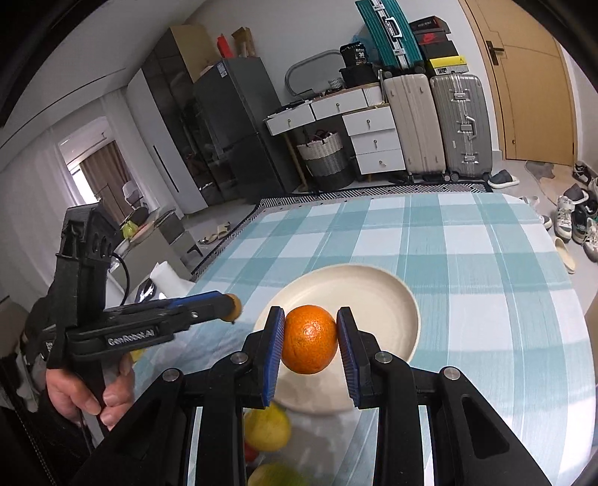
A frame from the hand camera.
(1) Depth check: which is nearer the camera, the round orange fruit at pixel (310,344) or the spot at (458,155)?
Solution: round orange fruit at pixel (310,344)
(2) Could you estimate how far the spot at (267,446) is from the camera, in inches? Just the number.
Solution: 6.1
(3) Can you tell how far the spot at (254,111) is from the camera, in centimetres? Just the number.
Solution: 183.6
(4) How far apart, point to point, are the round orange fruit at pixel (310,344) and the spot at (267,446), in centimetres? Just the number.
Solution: 14.2
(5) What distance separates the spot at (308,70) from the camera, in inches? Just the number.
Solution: 66.7
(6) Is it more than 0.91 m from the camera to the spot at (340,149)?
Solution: yes
